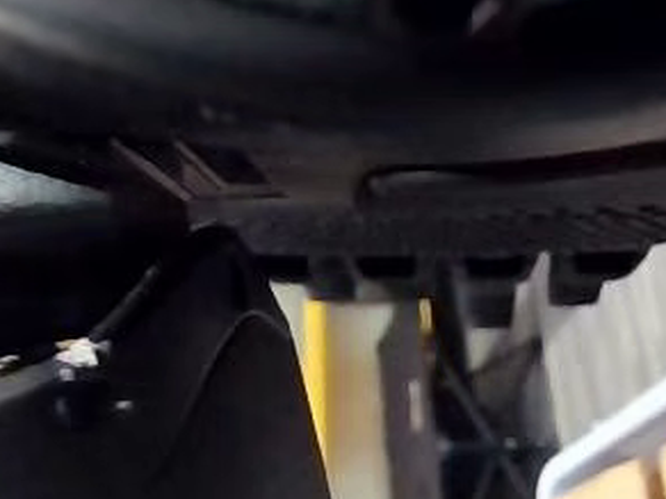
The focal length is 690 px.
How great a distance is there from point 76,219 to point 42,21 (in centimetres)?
1.7

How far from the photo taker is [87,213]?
0.203 ft

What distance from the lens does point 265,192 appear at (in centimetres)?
7.1

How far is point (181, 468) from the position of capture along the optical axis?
0.058 metres

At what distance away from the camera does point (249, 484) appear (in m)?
0.065

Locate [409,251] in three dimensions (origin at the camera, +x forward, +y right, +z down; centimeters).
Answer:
(8.9, 1.0, 0.0)

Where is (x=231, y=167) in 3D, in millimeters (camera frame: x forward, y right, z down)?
(66, -9, -7)

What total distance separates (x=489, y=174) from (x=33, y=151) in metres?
0.041

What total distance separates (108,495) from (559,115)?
4.7 centimetres

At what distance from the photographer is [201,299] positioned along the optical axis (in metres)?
0.063

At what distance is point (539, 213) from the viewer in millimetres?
77

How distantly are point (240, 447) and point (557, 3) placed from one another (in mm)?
46

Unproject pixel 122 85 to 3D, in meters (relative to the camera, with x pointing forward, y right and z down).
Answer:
(0.056, -0.016, -0.012)

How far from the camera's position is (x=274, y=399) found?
7.2cm

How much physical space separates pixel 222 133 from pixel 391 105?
14 millimetres

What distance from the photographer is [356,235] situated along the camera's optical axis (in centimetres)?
8.4

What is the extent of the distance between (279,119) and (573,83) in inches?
0.92

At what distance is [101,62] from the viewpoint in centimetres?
5.4
